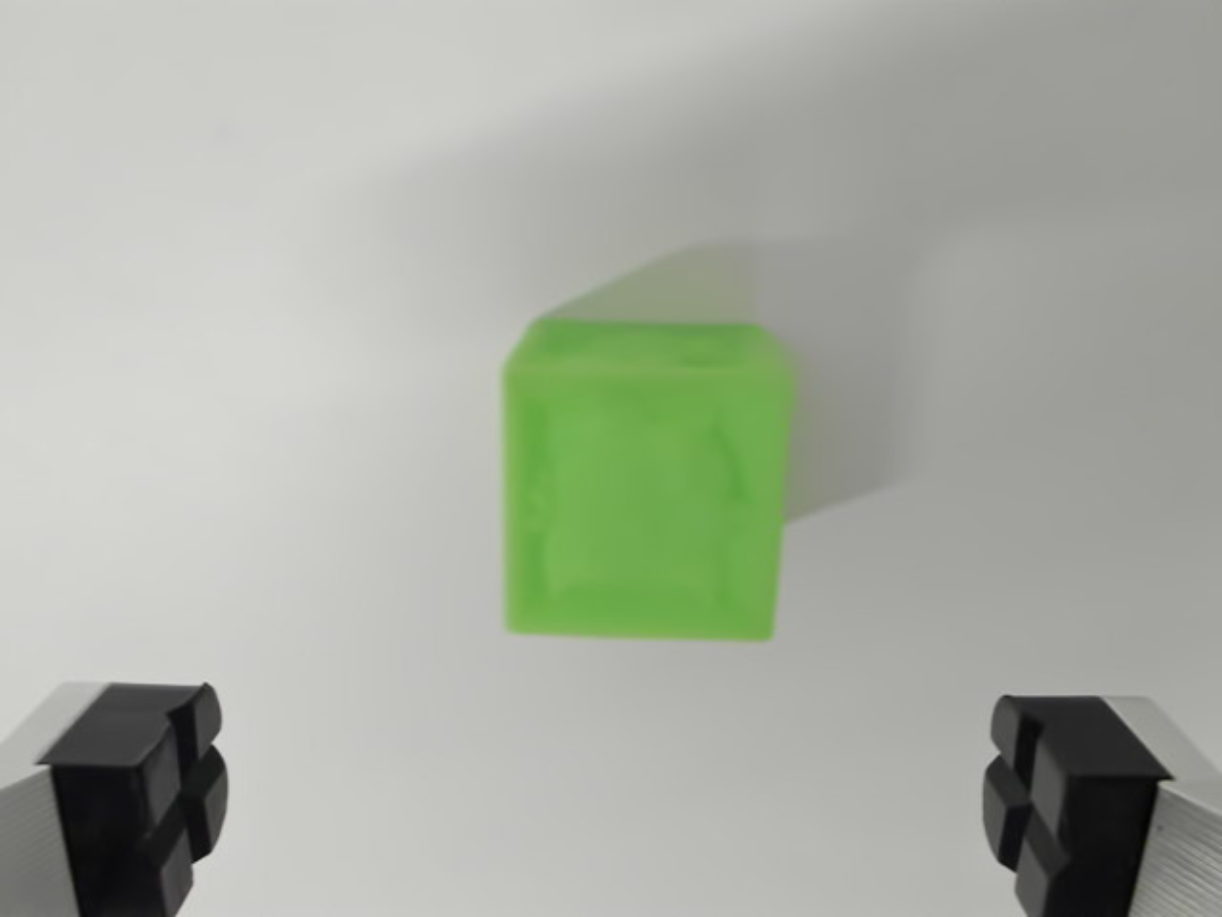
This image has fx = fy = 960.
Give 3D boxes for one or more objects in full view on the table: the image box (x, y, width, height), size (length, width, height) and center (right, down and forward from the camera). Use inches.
green cube: [504, 319, 290, 321], [2.2, 2.1, 2.1], [0.3, 0.1, 8.1] in

